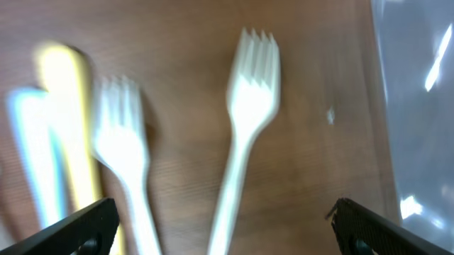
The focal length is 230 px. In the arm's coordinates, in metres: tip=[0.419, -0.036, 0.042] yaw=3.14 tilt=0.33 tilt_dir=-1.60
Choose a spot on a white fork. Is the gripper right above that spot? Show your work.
White fork: pixel (118, 139)
Where the gripper would land: (225, 166)
Error right in the image: about -0.063 m
Error up in the image: about 0.022 m
Image right, in the arm's axes = (cos(yaw), sin(yaw)) = (cos(3.14), sin(3.14)) = (-1.000, 0.002)
Image up, in the arm's axes = (-sin(yaw), cos(yaw)) = (-0.002, -1.000)
Move = error right * image right + error up * image up = -0.063 * (-1.000, 0.002) + 0.022 * (-0.002, -1.000) = (0.063, -0.022) m
Goal = tip + move = (0.419, -0.036) + (0.063, -0.022) = (0.482, -0.058) m
Length of the move = sqrt(0.063^2 + (-0.022)^2) = 0.067 m
Lined up (within 0.02 m)? 0.067 >= 0.02, so no
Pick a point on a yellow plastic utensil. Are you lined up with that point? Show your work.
Yellow plastic utensil: pixel (62, 64)
Where the gripper would land: (225, 166)
Error right in the image: about -0.096 m
Error up in the image: about 0.065 m
Image right, in the arm's axes = (cos(yaw), sin(yaw)) = (cos(3.14), sin(3.14)) = (-1.000, 0.002)
Image up, in the arm's axes = (-sin(yaw), cos(yaw)) = (-0.002, -1.000)
Move = error right * image right + error up * image up = -0.096 * (-1.000, 0.002) + 0.065 * (-0.002, -1.000) = (0.096, -0.065) m
Goal = tip + move = (0.419, -0.036) + (0.096, -0.065) = (0.515, -0.101) m
Length of the move = sqrt(0.096^2 + (-0.065)^2) = 0.116 m
Lined up (within 0.02 m)? 0.116 >= 0.02, so no
